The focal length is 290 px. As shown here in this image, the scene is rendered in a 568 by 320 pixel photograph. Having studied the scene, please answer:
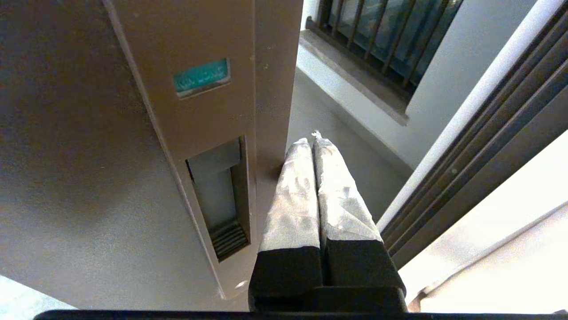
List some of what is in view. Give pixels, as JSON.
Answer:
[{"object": "slot handle", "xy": [217, 195]}]

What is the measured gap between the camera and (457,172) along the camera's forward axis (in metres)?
0.642

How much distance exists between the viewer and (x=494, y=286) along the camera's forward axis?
747 millimetres

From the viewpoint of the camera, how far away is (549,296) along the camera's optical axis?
654 mm

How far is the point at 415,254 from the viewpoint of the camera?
88.5cm

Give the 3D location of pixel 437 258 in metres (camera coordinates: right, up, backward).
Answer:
(0.442, -0.276, -0.828)

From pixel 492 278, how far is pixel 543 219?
255mm

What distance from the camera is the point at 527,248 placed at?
61.8 centimetres

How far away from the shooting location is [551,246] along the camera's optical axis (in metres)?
0.581

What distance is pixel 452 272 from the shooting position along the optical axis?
2.711ft

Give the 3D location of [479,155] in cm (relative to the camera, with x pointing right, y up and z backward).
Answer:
(39.1, 1.5, -57.6)

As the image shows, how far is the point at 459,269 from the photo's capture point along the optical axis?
2.658ft
